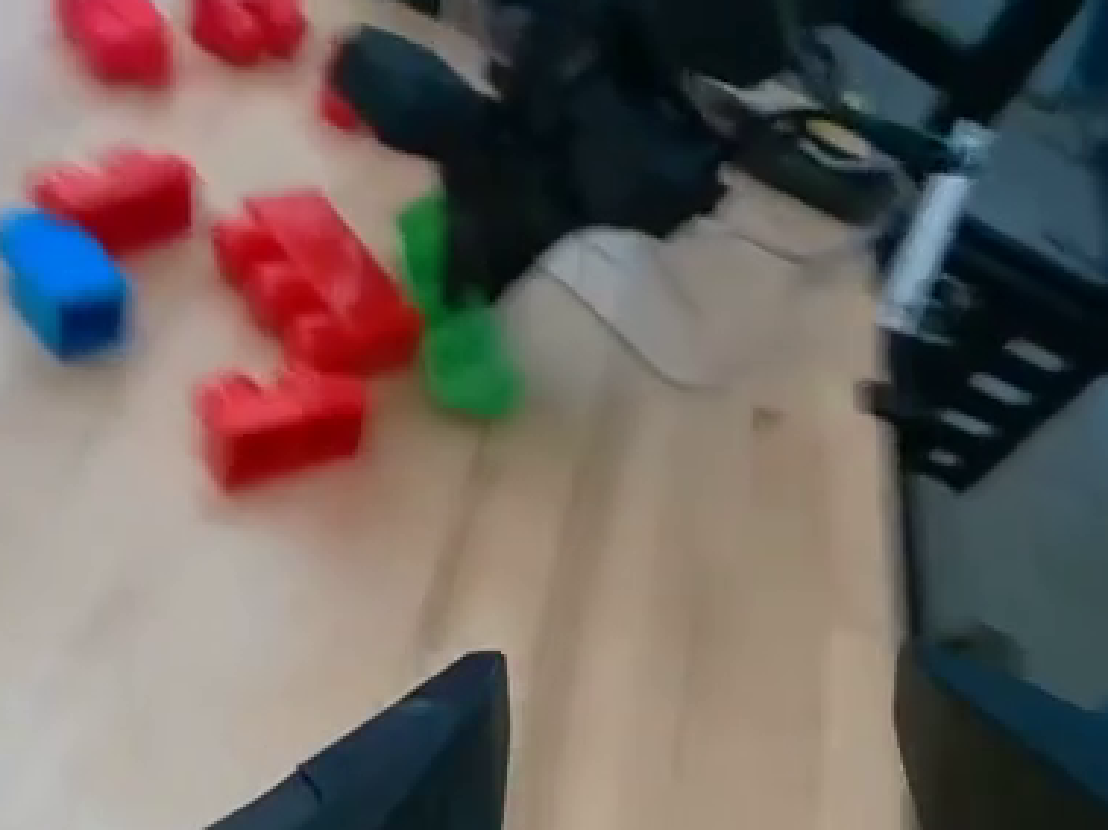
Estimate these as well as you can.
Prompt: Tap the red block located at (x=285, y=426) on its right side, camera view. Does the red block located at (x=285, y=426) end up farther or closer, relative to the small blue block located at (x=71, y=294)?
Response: Closer

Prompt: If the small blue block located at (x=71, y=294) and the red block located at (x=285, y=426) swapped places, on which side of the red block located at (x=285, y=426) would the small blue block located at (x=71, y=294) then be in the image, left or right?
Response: Right

